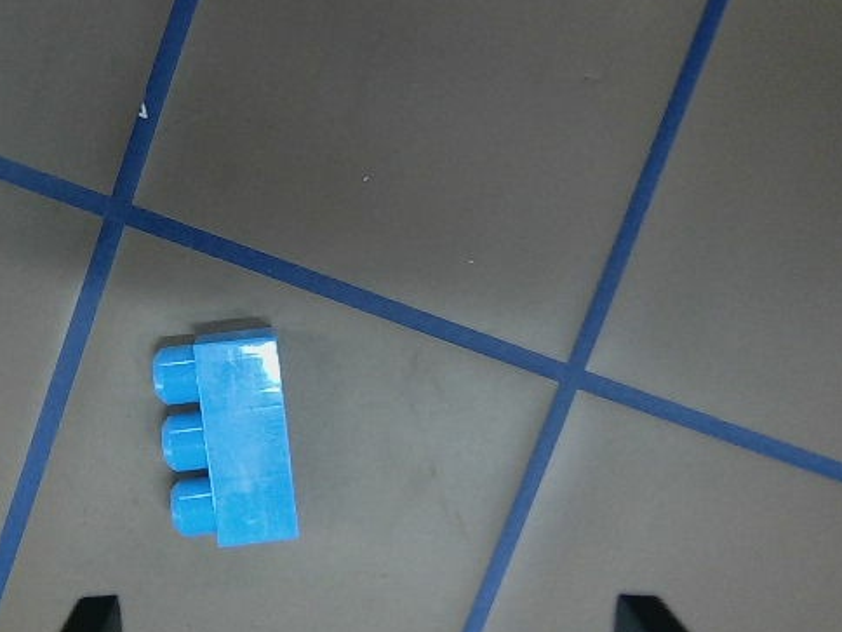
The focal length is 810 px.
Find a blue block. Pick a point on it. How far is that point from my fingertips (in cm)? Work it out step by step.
Where the fingertips would meet: pixel (373, 613), depth: about 16.0 cm
Blue block: pixel (233, 441), depth: about 36.6 cm
Forward = object depth - fingertip depth = 36.6 - 16.0 = 20.6 cm
Right of the fingertips: about -4.7 cm
Down from the fingertips: about -0.4 cm
Distance = sqrt(forward^2 + right^2 + down^2) = sqrt(20.6^2 + (-4.7)^2 + (-0.4)^2) = 21.1 cm
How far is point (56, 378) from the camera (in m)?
0.386
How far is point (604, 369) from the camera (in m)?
0.410
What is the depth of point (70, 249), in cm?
37.9
